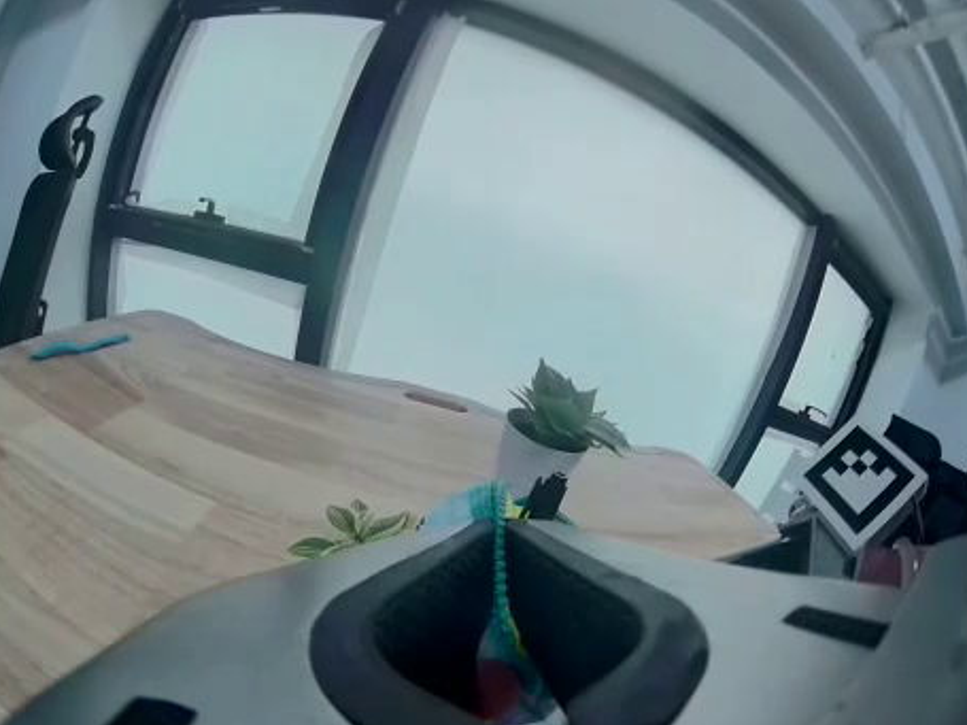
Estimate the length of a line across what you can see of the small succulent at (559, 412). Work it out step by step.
Physical size: about 14.0 cm
Edge pixels: (519, 390), (623, 448)
Apparent size = sqrt((623 - 519)^2 + (448 - 390)^2) = 119 px
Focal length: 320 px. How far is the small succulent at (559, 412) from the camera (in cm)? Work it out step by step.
Depth = focal length * physical size / apparent size = 320 * 14.0 / 119 = 37.6 cm
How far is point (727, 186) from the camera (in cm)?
89.5
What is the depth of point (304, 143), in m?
0.721
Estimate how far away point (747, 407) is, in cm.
116.0
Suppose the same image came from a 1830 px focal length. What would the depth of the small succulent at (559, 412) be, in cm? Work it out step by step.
Depth = focal length * physical size / apparent size = 1830 * 14.0 / 119 = 215.3 cm
